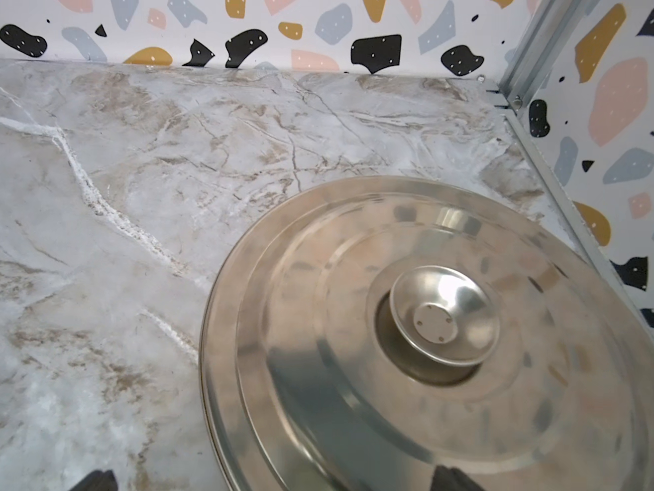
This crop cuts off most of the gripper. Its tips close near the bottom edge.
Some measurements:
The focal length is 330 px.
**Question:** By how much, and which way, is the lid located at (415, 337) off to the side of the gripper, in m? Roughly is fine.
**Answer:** 0.07 meters right

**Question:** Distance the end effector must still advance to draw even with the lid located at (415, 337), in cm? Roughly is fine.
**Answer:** 8 centimeters

